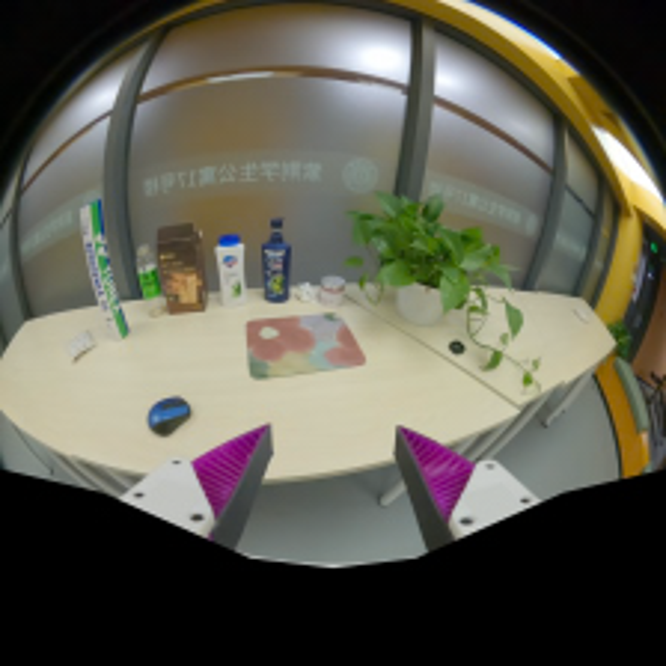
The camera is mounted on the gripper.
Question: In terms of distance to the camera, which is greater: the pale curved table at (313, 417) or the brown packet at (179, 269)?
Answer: The farther one is the brown packet.

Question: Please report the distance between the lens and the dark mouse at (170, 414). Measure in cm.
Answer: That's 36.9 centimetres.

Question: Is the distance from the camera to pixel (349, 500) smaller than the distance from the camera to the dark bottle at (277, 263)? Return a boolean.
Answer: False

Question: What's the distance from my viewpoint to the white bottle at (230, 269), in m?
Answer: 0.636 metres.

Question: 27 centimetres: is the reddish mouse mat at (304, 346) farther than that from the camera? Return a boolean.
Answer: True

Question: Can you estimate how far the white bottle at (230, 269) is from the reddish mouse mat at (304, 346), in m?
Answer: Roughly 0.288 metres in a straight line.

